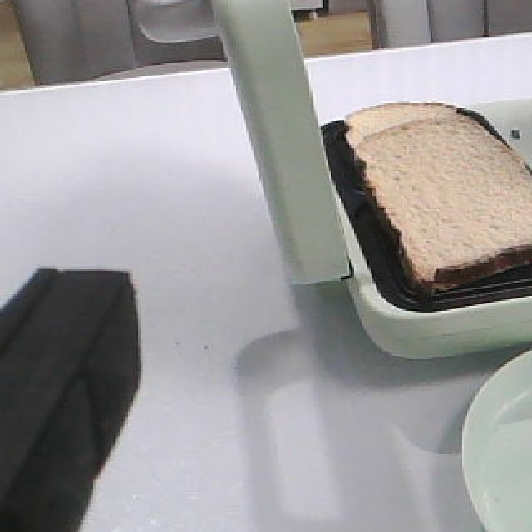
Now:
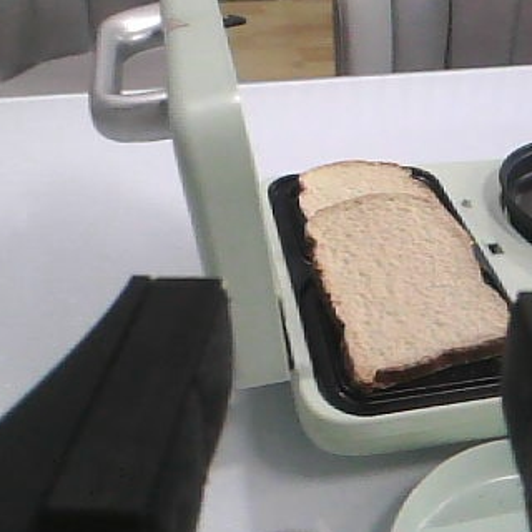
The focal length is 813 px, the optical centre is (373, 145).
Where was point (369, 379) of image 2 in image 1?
[430, 278]
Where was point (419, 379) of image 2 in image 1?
[481, 281]
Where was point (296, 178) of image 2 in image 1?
[342, 122]
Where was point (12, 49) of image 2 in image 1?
[62, 65]
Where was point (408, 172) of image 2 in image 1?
[453, 110]
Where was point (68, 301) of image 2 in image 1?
[129, 250]
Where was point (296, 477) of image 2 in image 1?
[363, 388]
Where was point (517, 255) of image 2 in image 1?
out of view
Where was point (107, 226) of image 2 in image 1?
[161, 186]
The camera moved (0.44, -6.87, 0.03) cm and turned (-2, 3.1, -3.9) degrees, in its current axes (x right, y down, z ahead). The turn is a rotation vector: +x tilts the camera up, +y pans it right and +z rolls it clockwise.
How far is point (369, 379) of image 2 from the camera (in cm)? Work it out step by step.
Match in image 1: (430, 278)
Lens distortion: small
Without the rotation = (430, 278) rotated by (2, -3.1, 3.9) degrees = (378, 251)
Shift in y = 251 - 379 = -128 px
Pixels from centre = 251 - 145 = 106 px
Depth = (focal length * move down - pixels from centre * move ahead) / shift = (813 * (-6.87) - 106 * 0.03) / (-128) = (-5585.31 - 3.18) / (-128) = -5588.49 / (-128) = 43.7 cm
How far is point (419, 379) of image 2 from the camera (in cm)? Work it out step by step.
Match in image 1: (481, 281)
Lens distortion: small
Without the rotation = (481, 281) rotated by (2, -3.1, 3.9) degrees = (428, 257)
Shift in y = 257 - 379 = -122 px
Pixels from centre = 257 - 145 = 112 px
Depth = (focal length * move down - pixels from centre * move ahead) / shift = (813 * (-6.87) - 112 * 0.03) / (-122) = (-5585.31 - 3.36) / (-122) = -5588.67 / (-122) = 45.8 cm
